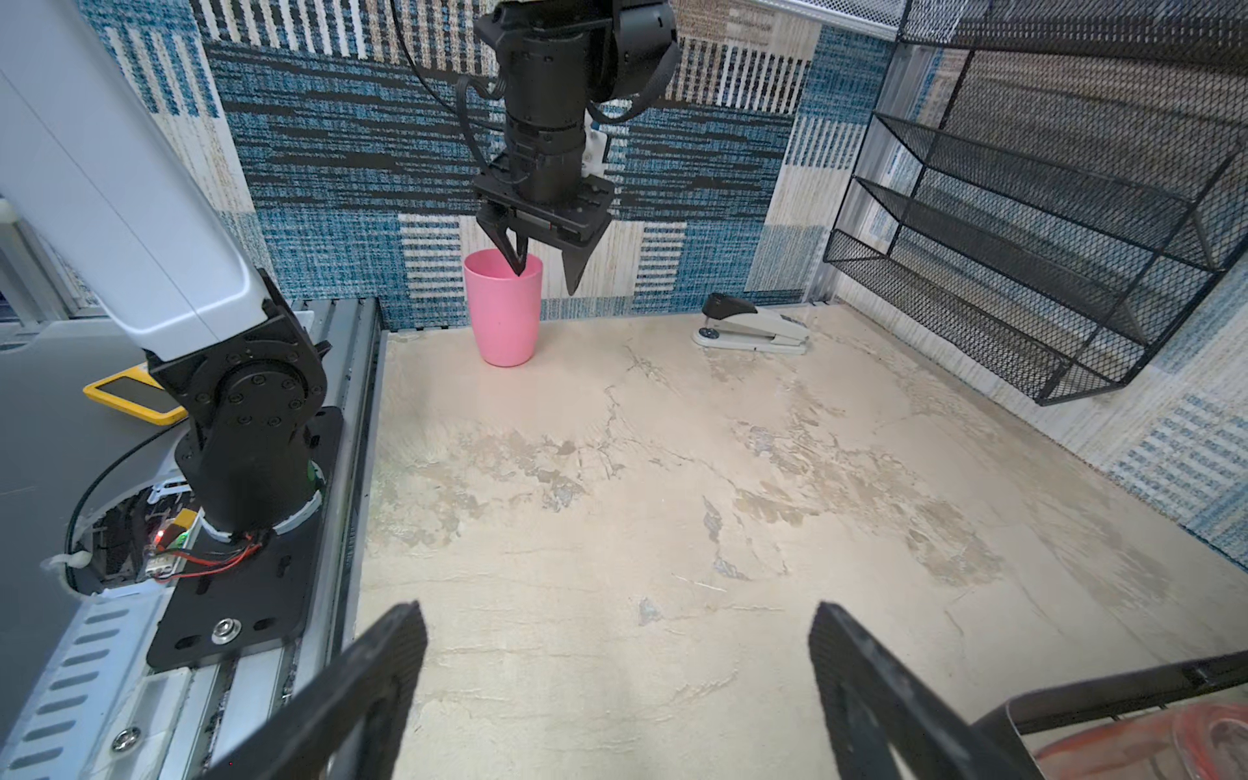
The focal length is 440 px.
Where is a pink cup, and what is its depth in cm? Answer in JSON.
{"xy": [504, 311], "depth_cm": 44.6}
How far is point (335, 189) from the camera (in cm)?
49.8
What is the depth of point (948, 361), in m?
0.62
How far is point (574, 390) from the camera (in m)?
0.47
